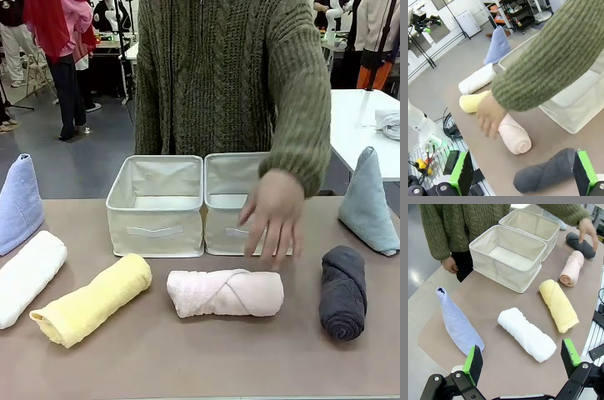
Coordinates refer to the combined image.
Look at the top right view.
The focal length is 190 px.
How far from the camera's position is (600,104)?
1.915 feet

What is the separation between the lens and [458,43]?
4.376 metres

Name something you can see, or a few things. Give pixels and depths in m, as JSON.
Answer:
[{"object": "dark grey roll", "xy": [545, 171], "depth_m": 0.474}]

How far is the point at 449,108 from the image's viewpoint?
1.038 metres

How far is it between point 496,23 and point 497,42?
9.700 feet

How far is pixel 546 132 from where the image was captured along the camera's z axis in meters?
0.651

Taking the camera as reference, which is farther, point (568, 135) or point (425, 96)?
point (425, 96)

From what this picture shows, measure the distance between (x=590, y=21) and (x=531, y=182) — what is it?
42.5cm

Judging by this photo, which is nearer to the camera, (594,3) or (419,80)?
(594,3)

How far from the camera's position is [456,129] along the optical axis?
1083 millimetres

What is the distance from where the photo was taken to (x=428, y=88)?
11.346ft

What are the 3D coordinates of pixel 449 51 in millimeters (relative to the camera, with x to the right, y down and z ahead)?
(-1334, -1082, 4234)

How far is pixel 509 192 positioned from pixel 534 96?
0.362 m

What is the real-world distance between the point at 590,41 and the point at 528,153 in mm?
436

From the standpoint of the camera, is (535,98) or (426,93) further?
(426,93)

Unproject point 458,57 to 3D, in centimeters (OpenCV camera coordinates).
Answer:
(-98.1, -82.6, 374.2)

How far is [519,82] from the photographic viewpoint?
379 millimetres

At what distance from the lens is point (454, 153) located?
97.1 centimetres
